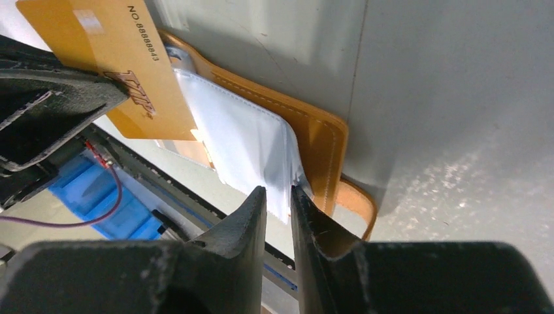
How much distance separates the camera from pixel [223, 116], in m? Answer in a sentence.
The z-distance from the camera to pixel [223, 116] is 0.136 m.

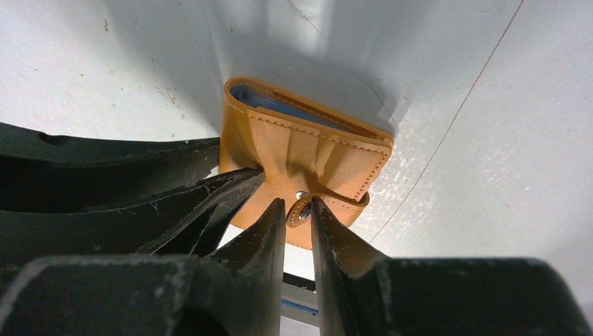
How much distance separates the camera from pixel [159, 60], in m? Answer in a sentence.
The z-distance from the camera to pixel [159, 60] is 0.134 m.

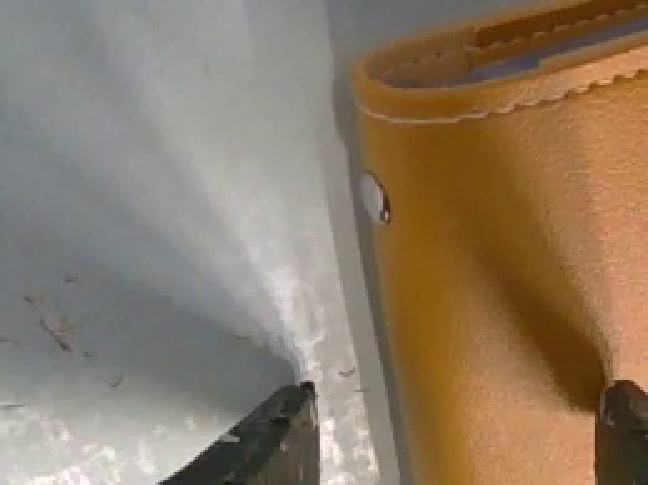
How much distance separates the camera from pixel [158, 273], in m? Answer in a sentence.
The z-distance from the camera to pixel [158, 273] is 0.132 m.

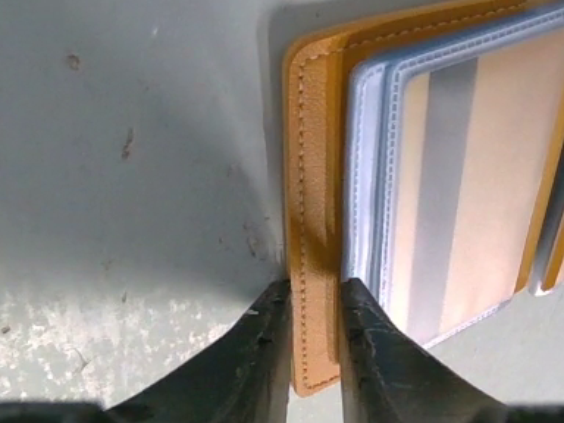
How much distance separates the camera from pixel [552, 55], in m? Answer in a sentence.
The z-distance from the camera to pixel [552, 55] is 0.137 m.

